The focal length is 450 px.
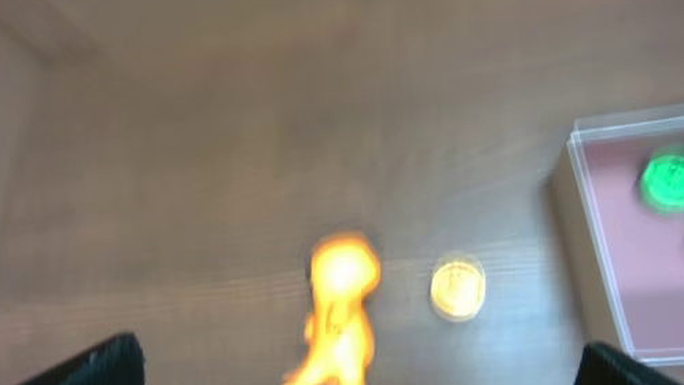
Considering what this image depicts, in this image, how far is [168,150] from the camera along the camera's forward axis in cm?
59.6

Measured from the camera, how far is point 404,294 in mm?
455

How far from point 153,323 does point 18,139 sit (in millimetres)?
373

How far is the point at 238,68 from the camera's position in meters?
0.62

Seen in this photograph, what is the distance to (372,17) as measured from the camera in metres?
0.60

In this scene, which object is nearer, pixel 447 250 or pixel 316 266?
pixel 316 266

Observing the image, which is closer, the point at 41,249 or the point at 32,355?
the point at 32,355

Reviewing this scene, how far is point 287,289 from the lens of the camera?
1.594 feet

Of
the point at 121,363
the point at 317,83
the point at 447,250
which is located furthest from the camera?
the point at 317,83

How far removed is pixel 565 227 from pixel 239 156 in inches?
15.10

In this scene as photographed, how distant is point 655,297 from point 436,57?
0.36 m

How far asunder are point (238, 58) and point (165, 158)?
0.17 meters

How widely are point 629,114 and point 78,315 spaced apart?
2.185 ft

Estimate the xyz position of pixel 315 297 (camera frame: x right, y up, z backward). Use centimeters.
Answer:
(-2.5, -9.9, -42.1)

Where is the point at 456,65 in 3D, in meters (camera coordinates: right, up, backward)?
(0.141, 0.156, -0.543)

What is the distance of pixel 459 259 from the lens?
455 mm

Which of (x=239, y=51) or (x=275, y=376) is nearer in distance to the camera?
(x=275, y=376)

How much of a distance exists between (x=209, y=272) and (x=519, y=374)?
0.34m

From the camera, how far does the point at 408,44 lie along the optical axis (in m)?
0.57

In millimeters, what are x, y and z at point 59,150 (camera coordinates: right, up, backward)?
(-395, 59, -641)

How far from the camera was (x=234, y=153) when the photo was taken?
0.57m

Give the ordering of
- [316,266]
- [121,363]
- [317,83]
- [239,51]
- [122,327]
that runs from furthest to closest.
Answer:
[239,51] → [317,83] → [122,327] → [316,266] → [121,363]

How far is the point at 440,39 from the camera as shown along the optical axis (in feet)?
1.85
